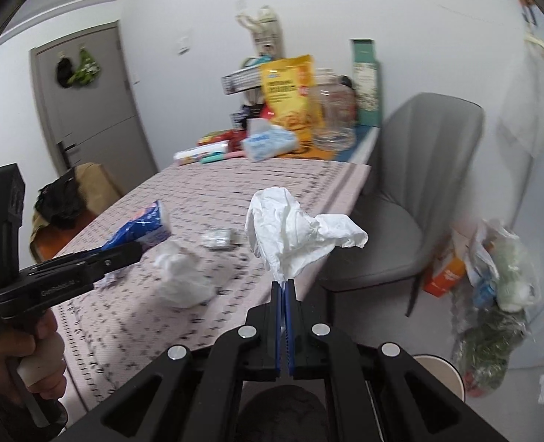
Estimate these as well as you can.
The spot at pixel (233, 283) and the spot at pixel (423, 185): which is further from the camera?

spot at pixel (423, 185)

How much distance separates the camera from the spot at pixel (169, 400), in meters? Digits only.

0.043

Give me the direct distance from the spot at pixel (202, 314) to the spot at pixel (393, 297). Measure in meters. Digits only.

1.009

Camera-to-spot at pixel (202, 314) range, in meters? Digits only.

0.239

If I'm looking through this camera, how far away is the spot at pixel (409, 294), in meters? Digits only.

0.928

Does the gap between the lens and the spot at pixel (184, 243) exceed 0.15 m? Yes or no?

Yes

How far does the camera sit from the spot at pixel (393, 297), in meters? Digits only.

0.944

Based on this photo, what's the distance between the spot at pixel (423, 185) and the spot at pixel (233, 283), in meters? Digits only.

0.732

